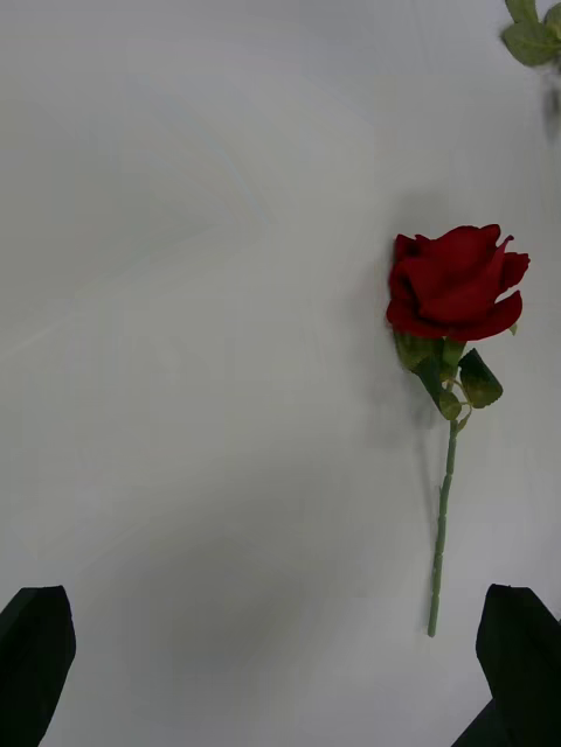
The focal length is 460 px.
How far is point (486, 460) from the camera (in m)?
0.383
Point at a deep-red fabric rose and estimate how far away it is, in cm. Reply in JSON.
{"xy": [458, 284], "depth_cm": 28.1}
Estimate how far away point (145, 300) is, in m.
0.246
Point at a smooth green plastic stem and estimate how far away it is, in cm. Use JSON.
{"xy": [443, 507], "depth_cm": 35.4}
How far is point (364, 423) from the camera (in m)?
0.320
